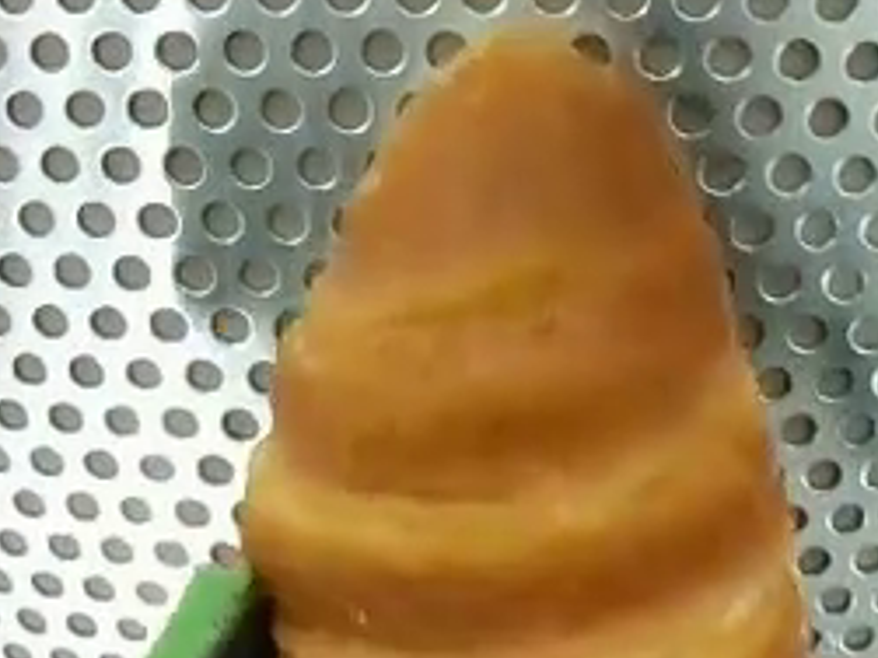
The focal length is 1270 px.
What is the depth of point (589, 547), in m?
0.12
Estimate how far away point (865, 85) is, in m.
0.15
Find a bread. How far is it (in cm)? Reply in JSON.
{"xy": [522, 516], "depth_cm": 11.9}
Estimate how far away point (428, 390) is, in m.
0.12
